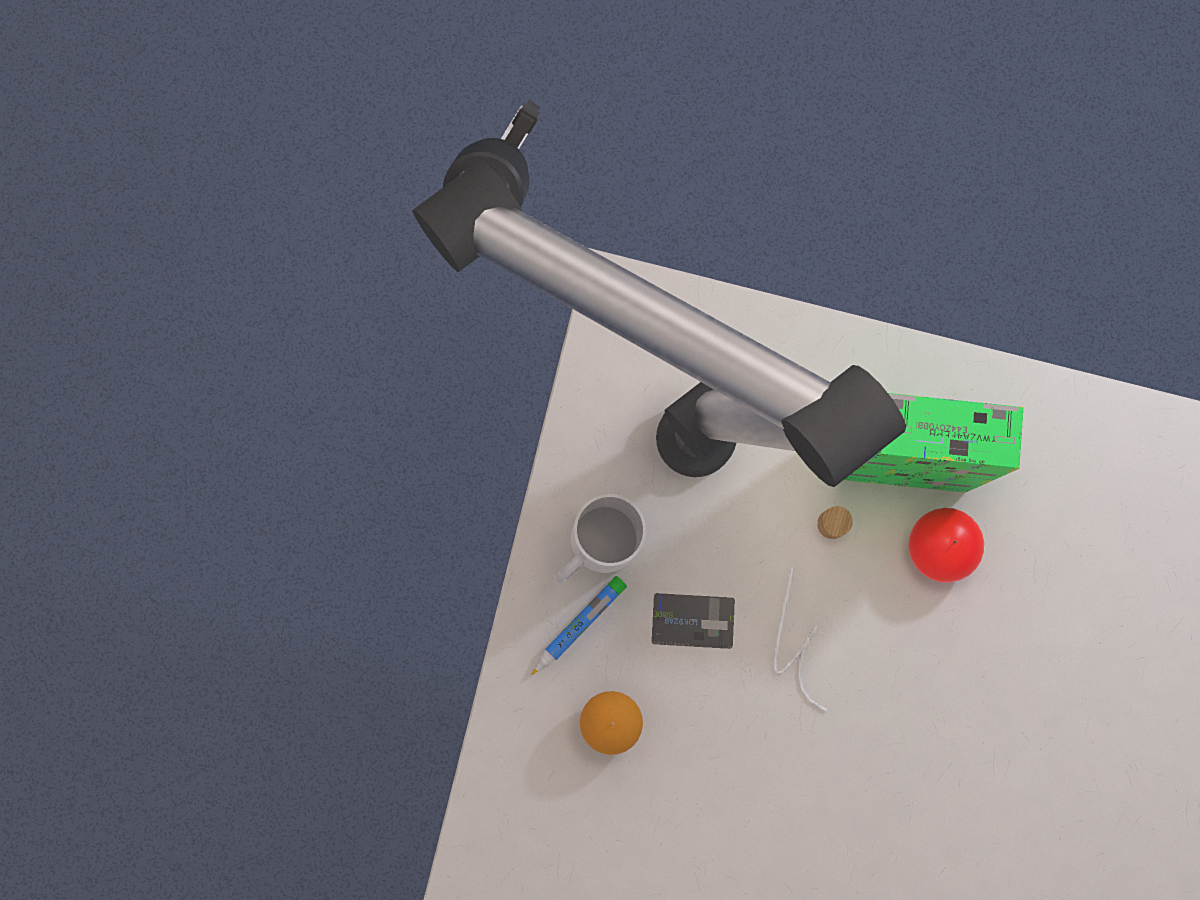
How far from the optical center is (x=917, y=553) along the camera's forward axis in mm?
1934

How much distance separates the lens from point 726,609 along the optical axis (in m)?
1.968

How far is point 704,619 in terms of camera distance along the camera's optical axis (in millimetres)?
1966

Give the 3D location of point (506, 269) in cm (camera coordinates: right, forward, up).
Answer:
(-7.5, 150.4, 14.6)

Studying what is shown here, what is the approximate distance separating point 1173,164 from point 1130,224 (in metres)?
0.124

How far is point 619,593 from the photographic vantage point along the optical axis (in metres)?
1.954

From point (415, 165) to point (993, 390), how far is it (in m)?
1.233

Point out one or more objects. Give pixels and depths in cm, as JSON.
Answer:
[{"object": "mug", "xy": [605, 535], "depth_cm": 196.9}, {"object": "cylinder", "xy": [835, 522], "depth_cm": 195.3}]

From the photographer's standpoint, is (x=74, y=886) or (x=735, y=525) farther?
(x=74, y=886)

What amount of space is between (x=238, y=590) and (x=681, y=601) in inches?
42.65

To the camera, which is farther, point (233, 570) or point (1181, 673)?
point (233, 570)

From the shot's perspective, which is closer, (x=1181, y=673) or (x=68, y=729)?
(x=1181, y=673)

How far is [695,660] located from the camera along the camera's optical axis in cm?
196.1

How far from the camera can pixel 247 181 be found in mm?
2925

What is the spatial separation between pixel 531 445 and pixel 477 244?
1.396 metres

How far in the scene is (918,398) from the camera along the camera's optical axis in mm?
1789

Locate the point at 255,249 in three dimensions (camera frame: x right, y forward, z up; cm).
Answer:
(-53.9, 291.1, 31.3)

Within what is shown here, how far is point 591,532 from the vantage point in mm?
1969
